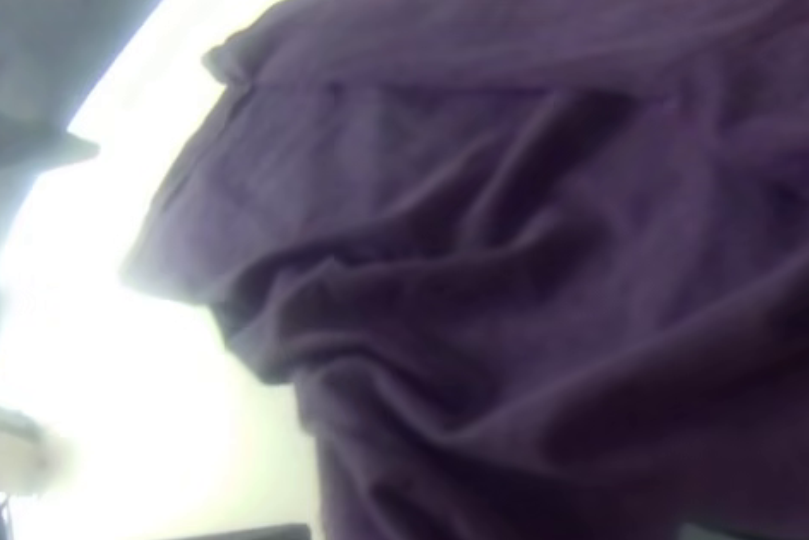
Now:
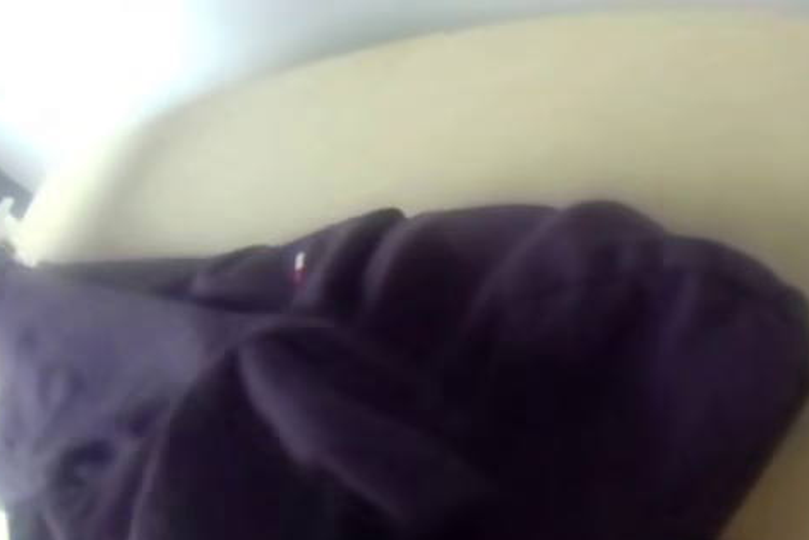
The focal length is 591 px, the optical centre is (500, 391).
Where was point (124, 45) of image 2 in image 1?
out of view
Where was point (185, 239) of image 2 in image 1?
out of view
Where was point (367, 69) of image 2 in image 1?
out of view
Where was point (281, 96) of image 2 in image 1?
out of view
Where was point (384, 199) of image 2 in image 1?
out of view
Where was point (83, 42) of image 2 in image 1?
out of view
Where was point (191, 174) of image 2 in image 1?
out of view
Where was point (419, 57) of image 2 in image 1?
out of view
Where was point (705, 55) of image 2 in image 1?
out of view
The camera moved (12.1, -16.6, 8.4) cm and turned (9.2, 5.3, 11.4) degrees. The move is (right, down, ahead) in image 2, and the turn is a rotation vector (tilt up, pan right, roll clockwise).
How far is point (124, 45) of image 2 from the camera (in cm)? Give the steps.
Match in image 1: out of view, so can't triangulate
Estimated depth ≈ 46.4 cm
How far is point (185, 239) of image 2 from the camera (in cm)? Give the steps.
Match in image 1: out of view, so can't triangulate
Estimated depth ≈ 28.3 cm
